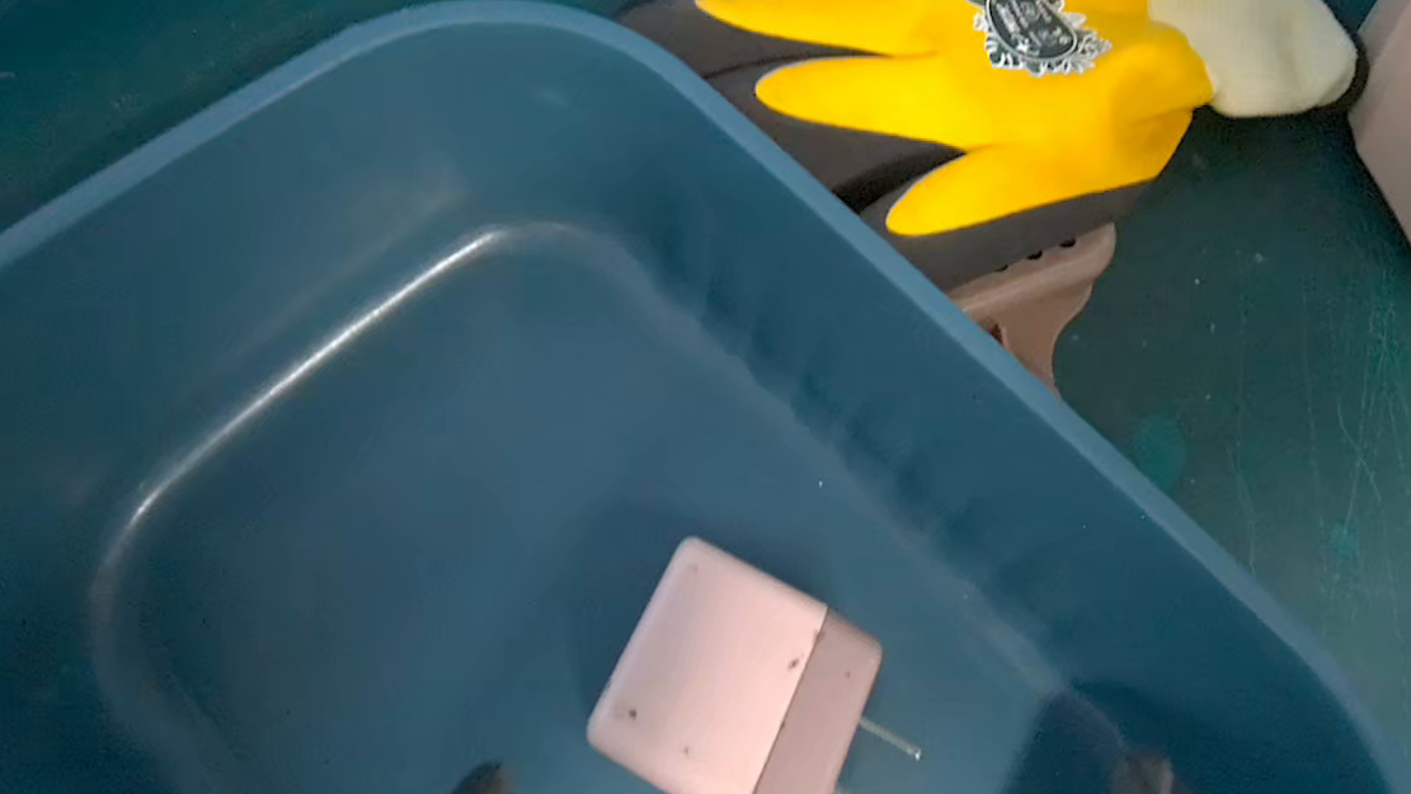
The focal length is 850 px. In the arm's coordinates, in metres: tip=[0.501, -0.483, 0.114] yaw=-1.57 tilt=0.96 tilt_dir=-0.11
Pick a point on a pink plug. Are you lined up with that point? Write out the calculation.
Pink plug: at (733, 703)
Going straight down, the gripper lands at: (755, 755)
Gap right in the image ≈ -0.005 m
Gap up in the image ≈ 0.008 m
Image right, in the arm's axes = (cos(yaw), sin(yaw)) = (cos(-1.57), sin(-1.57)) = (0.001, -1.000)
Image up, in the arm's axes = (-sin(yaw), cos(yaw)) = (1.000, 0.001)
Move = gap right × image right + gap up × image up = -0.005 × (0.001, -1.000) + 0.008 × (1.000, 0.001) = (0.008, 0.005) m
New position = tip + move = (0.501, -0.483) + (0.008, 0.005) = (0.509, -0.478) m
Distance to move = √(0.008² + 0.005²) = 0.009 m
Lined up (within 0.02 m)? 0.009 < 0.02, so yes
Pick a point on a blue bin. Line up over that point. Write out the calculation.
Blue bin: at (5, 278)
Going straight down, the gripper lands at: (755, 755)
Gap right in the image ≈ -0.123 m
Gap up in the image ≈ 0.062 m
Image right, in the arm's axes = (cos(yaw), sin(yaw)) = (cos(-1.57), sin(-1.57)) = (0.001, -1.000)
Image up, in the arm's axes = (-sin(yaw), cos(yaw)) = (1.000, 0.001)
Move = gap right × image right + gap up × image up = -0.123 × (0.001, -1.000) + 0.062 × (1.000, 0.001) = (0.062, 0.123) m
New position = tip + move = (0.501, -0.483) + (0.062, 0.123) = (0.563, -0.360) m
Distance to move = √(0.062² + 0.123²) = 0.138 m
Lined up before the move (within 0.02 m)? 0.138 ≥ 0.02, so no
